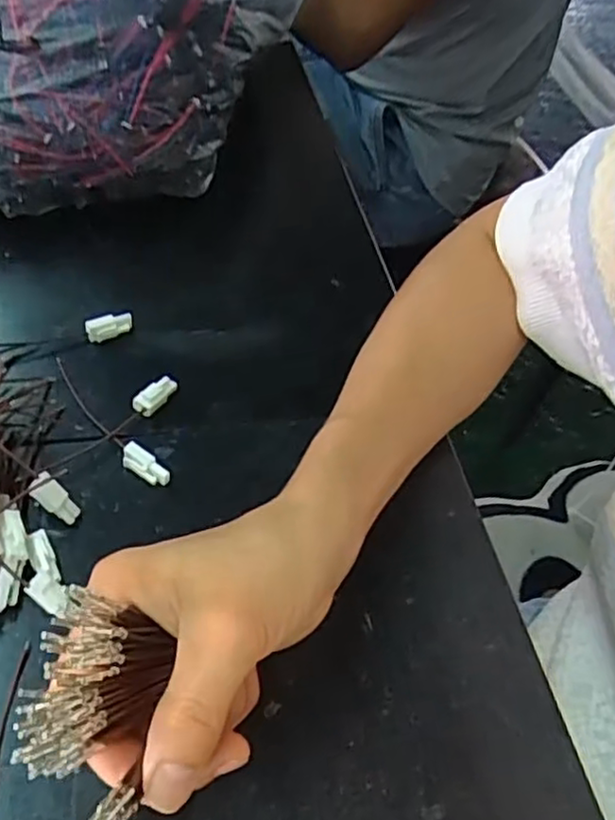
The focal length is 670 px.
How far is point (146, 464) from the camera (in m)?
0.318
